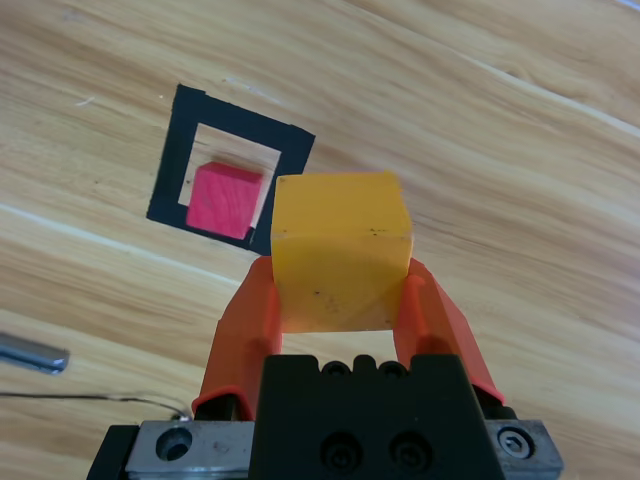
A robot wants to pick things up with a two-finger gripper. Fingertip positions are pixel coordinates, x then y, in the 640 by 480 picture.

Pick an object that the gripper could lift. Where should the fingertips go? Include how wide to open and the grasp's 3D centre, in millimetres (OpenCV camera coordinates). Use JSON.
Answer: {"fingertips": [[187, 184], [273, 208]], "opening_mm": 64, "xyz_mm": [-65, -38, 287]}

